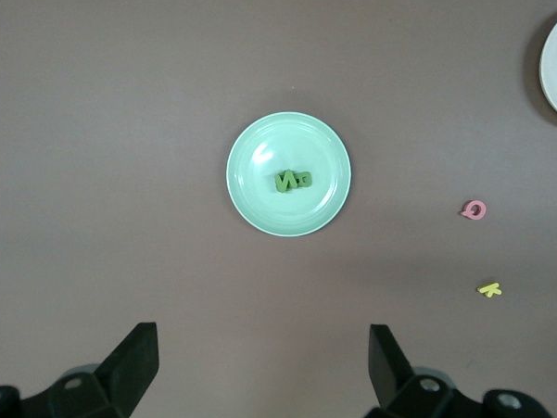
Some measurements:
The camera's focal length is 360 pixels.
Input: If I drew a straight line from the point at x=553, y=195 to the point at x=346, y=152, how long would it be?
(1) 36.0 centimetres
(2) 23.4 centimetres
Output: 1
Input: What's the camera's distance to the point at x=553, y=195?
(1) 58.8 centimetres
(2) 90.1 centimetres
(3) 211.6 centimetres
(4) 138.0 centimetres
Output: 1
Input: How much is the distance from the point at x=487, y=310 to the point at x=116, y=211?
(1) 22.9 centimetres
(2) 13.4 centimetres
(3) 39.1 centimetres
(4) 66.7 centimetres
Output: 4
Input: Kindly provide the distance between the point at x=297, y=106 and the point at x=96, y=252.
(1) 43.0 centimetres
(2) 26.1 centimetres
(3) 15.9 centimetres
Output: 1
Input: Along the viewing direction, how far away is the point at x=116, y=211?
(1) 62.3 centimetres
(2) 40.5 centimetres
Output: 1
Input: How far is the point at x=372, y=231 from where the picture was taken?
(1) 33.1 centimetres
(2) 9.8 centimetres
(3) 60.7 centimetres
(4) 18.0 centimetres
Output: 3
